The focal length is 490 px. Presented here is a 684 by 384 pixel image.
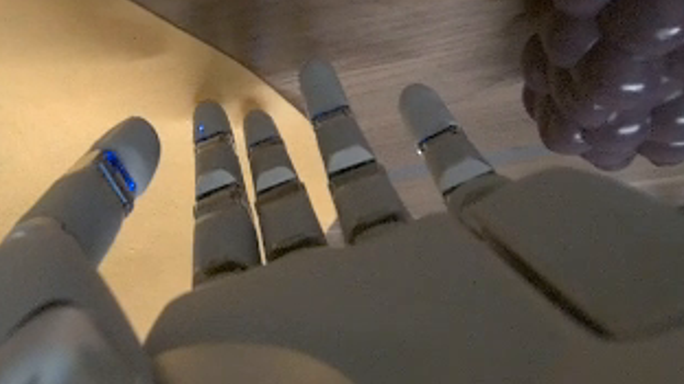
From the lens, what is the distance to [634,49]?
0.172 meters

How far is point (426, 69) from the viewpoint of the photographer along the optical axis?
23.3 cm

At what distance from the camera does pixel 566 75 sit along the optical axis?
0.643 feet

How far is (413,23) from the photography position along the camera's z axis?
203mm
